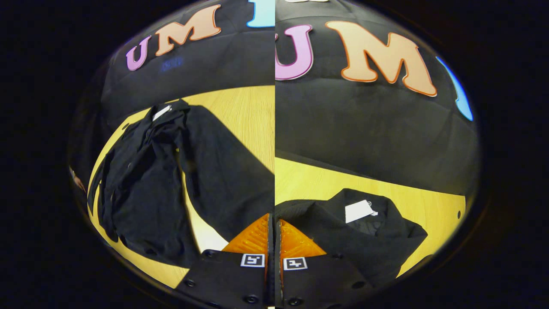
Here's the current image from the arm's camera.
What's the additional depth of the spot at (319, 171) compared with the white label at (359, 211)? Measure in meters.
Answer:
Just about 0.181 m.
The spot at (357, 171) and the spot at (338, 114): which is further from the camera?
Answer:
I think the spot at (357, 171).
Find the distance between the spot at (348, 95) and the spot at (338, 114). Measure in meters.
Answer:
Best guess: 0.078 m.
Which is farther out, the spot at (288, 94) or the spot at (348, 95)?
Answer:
The spot at (288, 94) sits farther back.
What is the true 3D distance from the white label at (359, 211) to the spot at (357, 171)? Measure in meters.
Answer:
Looks like 0.204 m.
